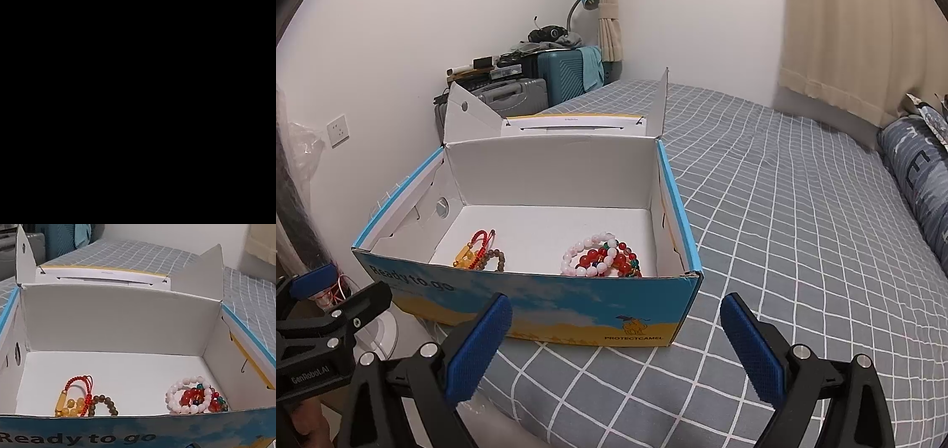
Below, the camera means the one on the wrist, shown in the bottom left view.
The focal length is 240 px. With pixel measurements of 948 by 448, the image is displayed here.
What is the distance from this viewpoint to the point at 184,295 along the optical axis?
0.379 meters

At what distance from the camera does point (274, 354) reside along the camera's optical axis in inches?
22.94

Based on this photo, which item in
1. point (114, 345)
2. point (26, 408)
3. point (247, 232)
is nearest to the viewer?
point (26, 408)

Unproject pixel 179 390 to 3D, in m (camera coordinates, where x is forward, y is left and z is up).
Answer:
(0.356, -0.065, -0.081)

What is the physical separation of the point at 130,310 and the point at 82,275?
9.81 inches

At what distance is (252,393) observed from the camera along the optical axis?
308mm

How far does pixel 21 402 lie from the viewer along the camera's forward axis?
0.892 feet

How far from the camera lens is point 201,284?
1.575 feet

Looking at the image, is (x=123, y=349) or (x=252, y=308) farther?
(x=252, y=308)

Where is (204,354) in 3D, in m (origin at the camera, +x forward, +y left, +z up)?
(0.449, -0.130, -0.032)

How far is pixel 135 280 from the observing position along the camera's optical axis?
1.965 ft

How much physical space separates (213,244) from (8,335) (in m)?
1.304

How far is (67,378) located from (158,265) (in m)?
0.882

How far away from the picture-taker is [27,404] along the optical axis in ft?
0.894

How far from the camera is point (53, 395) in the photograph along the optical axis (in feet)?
0.975

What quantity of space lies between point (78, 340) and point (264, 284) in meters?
1.196

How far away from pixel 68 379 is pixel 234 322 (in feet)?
0.890

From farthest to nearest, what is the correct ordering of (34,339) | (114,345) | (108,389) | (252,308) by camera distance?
(252,308)
(114,345)
(34,339)
(108,389)

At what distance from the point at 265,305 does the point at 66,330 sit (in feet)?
3.181

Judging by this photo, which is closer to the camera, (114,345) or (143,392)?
(143,392)

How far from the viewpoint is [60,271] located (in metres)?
0.544

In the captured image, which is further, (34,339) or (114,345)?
(114,345)

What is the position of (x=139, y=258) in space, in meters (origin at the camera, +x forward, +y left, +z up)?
(1.130, -0.023, 0.383)
